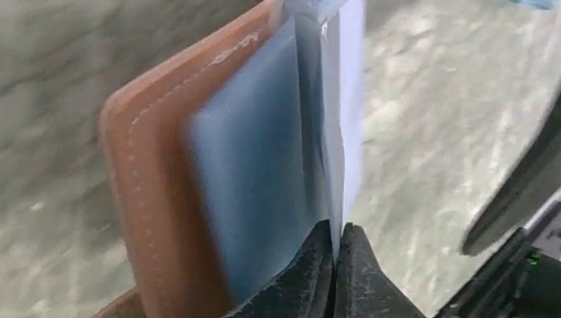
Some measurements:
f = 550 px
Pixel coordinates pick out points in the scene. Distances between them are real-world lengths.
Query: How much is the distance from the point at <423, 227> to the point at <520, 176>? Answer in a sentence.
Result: The vector from the point at <423, 227> to the point at <520, 176> has a length of 18.1 cm.
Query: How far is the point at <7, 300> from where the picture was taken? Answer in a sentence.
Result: The distance from the camera to the point at <7, 300> is 17.4 cm.
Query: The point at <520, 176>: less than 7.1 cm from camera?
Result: No.
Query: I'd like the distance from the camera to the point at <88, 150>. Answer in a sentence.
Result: The camera is separated from the point at <88, 150> by 17.9 cm.
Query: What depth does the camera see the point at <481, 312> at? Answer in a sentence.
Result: Relative to the camera, the point at <481, 312> sits at a depth of 41.0 cm.
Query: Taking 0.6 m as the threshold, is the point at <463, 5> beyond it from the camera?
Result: No.
